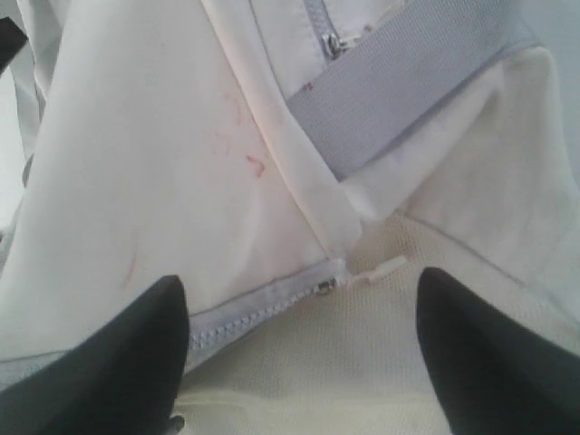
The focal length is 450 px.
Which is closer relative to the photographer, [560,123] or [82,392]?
[82,392]

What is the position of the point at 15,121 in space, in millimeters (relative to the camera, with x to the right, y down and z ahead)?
(-290, -81, 479)

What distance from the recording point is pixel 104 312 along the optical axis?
0.592ft

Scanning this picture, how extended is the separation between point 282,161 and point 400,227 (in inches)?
3.97

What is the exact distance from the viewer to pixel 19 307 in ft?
0.606

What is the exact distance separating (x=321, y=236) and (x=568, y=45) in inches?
5.65

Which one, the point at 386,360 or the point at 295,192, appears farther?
the point at 386,360

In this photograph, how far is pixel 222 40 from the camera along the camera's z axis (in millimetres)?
153

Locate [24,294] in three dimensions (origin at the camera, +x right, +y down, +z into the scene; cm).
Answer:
(-10.7, 3.9, 18.1)

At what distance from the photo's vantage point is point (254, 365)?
236mm

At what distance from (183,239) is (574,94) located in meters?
0.181

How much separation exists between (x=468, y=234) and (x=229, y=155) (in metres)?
0.126

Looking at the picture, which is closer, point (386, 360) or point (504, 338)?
point (504, 338)

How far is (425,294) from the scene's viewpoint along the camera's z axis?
0.111m

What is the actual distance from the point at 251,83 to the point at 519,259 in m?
0.144

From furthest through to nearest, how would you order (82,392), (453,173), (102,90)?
(453,173) > (102,90) > (82,392)

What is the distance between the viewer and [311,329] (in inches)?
9.49

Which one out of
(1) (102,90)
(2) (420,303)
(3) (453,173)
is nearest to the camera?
(2) (420,303)

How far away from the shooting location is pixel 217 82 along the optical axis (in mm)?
159

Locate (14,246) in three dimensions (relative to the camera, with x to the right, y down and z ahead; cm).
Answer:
(-10.6, 1.9, 17.4)

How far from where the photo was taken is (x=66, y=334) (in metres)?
0.187

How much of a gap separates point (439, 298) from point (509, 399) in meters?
0.031

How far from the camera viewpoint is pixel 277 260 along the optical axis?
0.173 meters
